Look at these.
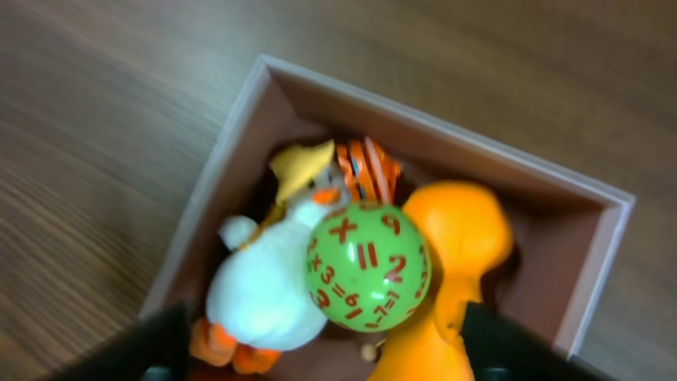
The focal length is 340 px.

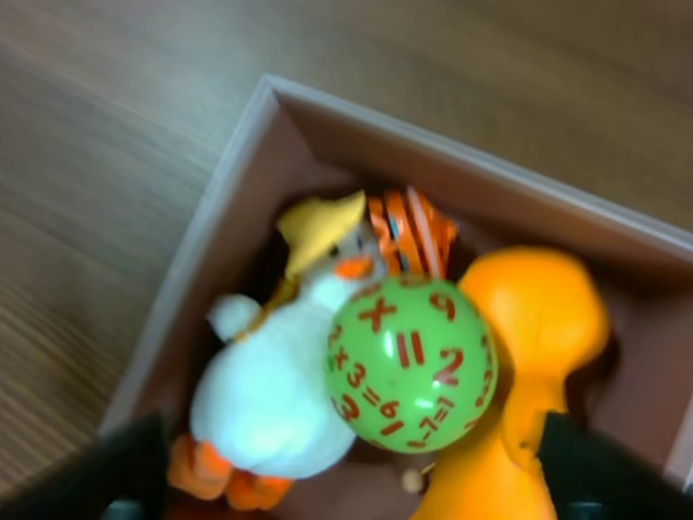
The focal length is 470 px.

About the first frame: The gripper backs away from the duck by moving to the left.
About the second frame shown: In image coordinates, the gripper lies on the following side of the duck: left.
